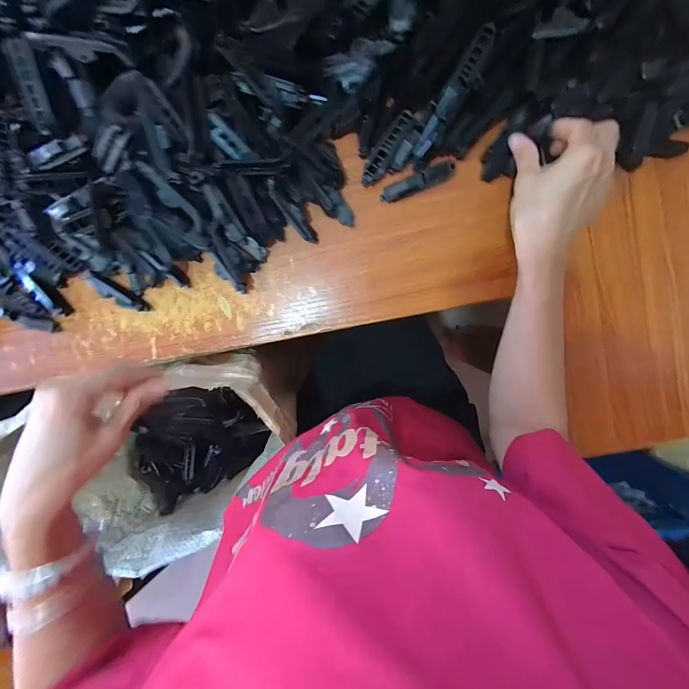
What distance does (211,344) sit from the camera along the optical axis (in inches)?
14.92

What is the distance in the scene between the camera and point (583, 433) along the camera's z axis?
36.3 cm

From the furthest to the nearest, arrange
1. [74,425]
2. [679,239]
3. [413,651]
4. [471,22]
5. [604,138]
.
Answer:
[679,239] → [471,22] → [604,138] → [74,425] → [413,651]

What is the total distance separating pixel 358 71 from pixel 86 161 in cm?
28.8

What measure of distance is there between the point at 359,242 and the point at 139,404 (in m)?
0.267

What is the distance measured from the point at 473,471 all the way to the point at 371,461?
0.228 ft

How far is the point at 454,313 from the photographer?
92.8 centimetres

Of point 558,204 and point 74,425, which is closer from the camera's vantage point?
point 74,425

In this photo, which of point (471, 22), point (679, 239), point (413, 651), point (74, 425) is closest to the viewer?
point (413, 651)

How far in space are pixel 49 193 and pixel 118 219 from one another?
6.6cm

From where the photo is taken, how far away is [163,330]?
0.378 metres

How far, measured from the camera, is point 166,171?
0.999ft

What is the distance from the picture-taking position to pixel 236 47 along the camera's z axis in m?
0.279

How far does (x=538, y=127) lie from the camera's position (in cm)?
29.3

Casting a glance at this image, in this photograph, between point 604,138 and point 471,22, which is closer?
point 604,138

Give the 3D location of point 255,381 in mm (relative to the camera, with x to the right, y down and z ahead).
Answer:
(-100, 41, 350)

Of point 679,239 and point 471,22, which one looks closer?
point 471,22

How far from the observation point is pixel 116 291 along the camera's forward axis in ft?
1.187

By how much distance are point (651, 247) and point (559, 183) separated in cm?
17.6

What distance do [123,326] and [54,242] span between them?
112 mm

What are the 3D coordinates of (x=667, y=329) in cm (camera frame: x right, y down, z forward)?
(36.2, -1.7, 35.0)

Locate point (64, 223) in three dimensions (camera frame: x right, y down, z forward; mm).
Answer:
(-298, -129, 333)

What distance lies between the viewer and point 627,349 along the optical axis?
35.5 cm
